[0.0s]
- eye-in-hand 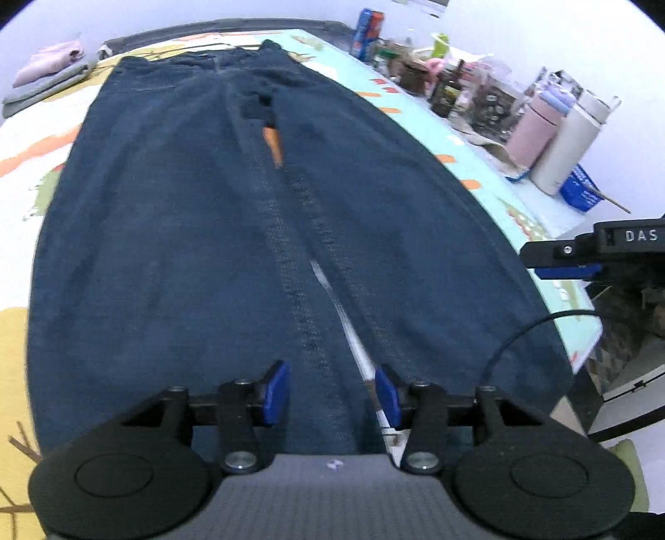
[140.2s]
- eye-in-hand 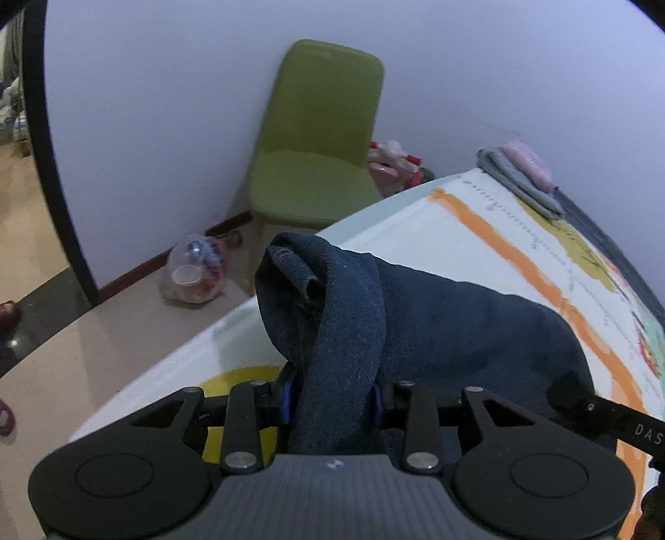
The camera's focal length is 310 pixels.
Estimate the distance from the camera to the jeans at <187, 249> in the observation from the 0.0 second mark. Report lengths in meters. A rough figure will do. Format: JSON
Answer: {"value_m": 0.22}
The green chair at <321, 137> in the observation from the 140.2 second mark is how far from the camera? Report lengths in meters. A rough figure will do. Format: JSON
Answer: {"value_m": 1.07}
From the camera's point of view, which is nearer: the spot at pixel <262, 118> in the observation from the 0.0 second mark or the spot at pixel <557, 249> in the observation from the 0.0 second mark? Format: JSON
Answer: {"value": "spot at pixel <557, 249> in the observation from the 0.0 second mark"}
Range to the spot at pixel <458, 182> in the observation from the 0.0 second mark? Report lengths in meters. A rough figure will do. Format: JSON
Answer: {"value_m": 0.38}
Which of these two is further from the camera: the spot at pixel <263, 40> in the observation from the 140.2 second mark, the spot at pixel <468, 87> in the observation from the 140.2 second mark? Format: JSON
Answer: {"value": "spot at pixel <468, 87> in the observation from the 140.2 second mark"}
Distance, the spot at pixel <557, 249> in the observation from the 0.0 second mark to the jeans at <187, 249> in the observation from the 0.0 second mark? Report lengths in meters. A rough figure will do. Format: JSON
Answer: {"value_m": 0.26}
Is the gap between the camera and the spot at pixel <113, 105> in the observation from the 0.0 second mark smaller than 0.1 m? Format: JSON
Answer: {"value": false}
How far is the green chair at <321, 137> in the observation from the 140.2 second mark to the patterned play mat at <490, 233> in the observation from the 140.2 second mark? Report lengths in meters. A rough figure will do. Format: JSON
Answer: {"value_m": 0.84}
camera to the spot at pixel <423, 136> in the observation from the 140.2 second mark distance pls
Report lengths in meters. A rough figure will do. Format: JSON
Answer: {"value_m": 1.85}
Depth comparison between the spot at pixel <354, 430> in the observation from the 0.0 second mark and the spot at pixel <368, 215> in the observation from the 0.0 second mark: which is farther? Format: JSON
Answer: {"value": "spot at pixel <368, 215> in the observation from the 0.0 second mark"}
